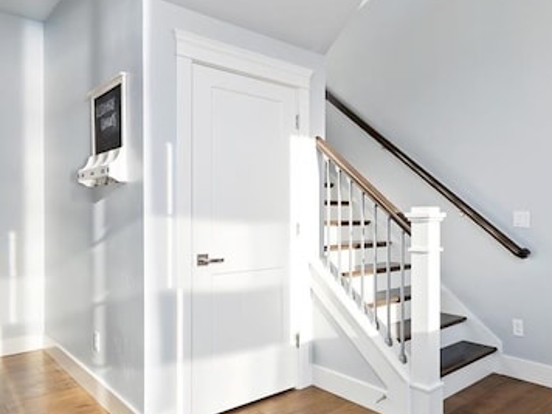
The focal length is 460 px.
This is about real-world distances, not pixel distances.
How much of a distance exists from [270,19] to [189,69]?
632mm

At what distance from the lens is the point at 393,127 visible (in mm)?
4057

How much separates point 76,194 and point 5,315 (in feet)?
4.68

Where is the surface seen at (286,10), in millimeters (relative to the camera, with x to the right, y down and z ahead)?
(75, -1202, 2855)

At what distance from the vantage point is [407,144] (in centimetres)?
393

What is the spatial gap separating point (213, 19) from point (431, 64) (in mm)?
1925

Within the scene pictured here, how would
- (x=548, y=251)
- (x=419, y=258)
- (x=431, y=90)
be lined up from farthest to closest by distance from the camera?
(x=431, y=90), (x=548, y=251), (x=419, y=258)

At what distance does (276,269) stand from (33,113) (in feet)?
9.05

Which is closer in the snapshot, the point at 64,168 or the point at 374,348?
the point at 374,348

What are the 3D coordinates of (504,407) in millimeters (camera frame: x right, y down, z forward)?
(1385, 1211, 2642)

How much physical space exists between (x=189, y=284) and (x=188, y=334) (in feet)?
0.89

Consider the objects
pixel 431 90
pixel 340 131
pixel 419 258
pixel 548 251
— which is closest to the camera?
pixel 419 258

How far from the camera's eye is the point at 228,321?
281 cm

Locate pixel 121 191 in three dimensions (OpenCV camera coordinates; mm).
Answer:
(-862, -88, 2787)

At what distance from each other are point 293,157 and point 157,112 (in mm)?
943

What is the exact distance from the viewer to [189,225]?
264cm

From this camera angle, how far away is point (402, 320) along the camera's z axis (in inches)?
98.2

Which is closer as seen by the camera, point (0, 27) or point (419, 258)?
point (419, 258)

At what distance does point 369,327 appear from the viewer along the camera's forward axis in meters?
2.71

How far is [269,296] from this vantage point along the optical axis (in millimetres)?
2995

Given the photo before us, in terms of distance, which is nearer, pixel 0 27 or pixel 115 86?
pixel 115 86

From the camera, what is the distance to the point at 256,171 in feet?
9.63

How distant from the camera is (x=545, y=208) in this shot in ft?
9.66
